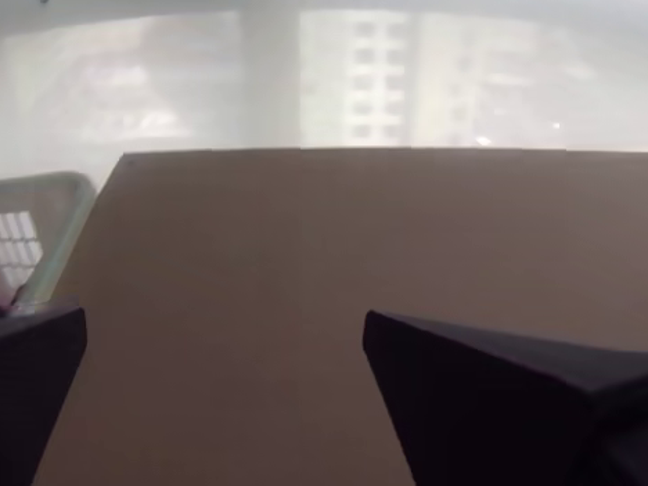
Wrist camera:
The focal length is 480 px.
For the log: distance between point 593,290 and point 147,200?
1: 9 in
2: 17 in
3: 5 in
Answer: 2
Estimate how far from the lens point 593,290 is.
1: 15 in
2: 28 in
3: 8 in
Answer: 1
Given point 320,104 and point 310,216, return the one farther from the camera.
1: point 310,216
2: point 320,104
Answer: 2
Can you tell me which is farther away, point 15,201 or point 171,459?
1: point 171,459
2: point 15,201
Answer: 2
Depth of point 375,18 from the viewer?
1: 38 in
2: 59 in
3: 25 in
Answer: 3
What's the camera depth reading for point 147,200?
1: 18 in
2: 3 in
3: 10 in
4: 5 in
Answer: 1
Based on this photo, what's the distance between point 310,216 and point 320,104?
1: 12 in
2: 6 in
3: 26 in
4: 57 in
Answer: 1
